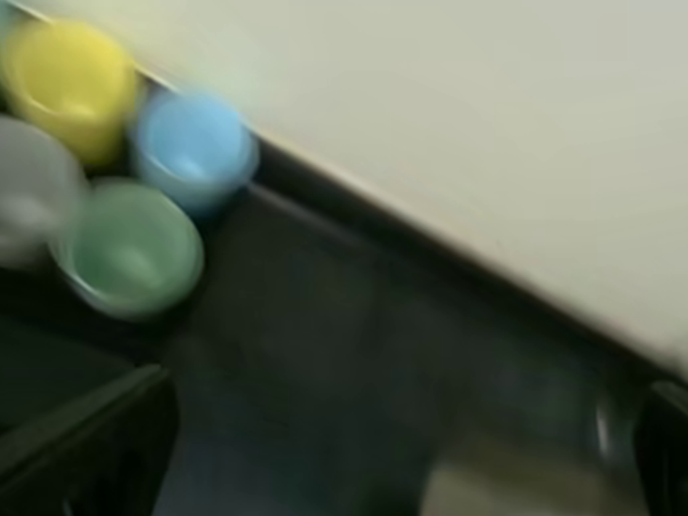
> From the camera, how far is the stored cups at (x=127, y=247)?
About 0.332 meters
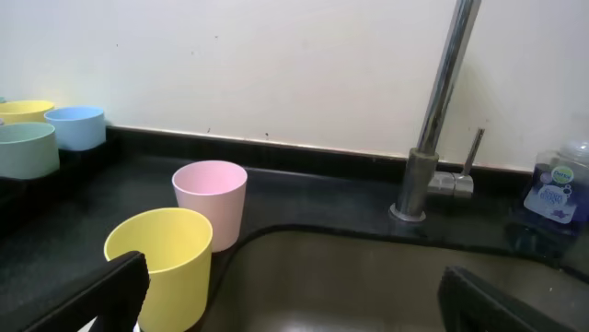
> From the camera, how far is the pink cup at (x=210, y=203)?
About 0.290 meters
